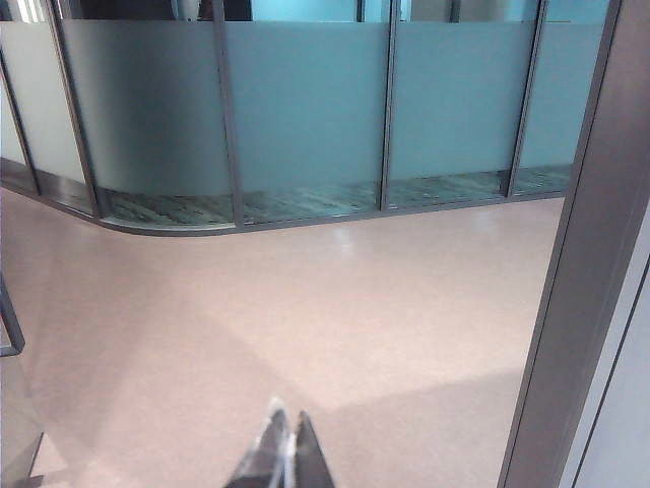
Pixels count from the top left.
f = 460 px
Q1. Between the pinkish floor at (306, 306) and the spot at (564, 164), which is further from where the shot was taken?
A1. the spot at (564, 164)

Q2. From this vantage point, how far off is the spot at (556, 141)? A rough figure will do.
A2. 328 centimeters

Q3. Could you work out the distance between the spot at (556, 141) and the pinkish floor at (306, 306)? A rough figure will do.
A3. 230 centimeters

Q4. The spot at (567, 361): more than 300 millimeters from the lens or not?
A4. yes

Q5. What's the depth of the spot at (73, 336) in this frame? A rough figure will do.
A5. 190 centimeters

